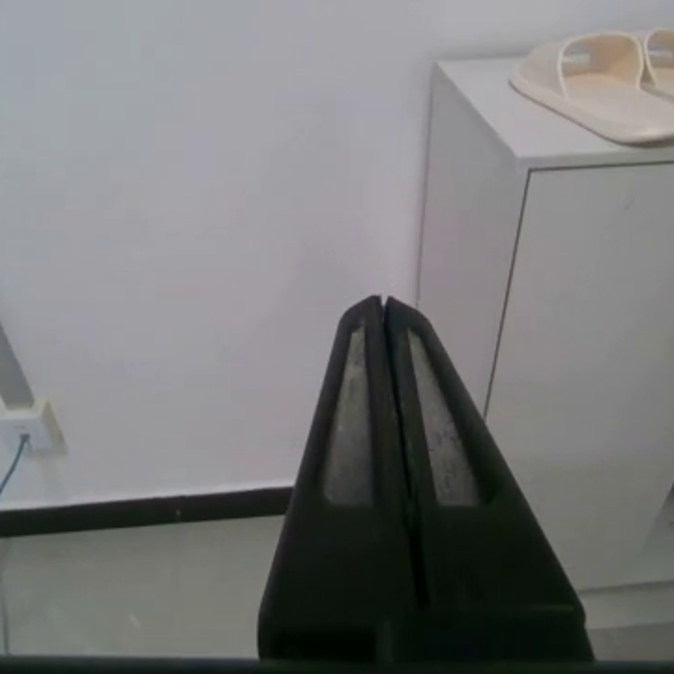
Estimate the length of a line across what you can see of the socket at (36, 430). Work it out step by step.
Real size ≈ 9.2 cm
Edge pixels: (4, 443), (57, 423)
Apparent size = √((57 - 4)² + (443 - 423)²) = 57 px
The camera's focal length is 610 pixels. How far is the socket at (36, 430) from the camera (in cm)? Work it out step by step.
Distance = focal length × real size / apparent size = 610 × 9.2 / 57 = 98.5 cm
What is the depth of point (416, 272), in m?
0.904
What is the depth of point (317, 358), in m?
0.976
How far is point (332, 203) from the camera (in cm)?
82.7
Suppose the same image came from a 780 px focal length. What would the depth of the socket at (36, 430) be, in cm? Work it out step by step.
Distance = focal length × real size / apparent size = 780 × 9.2 / 57 = 125.9 cm
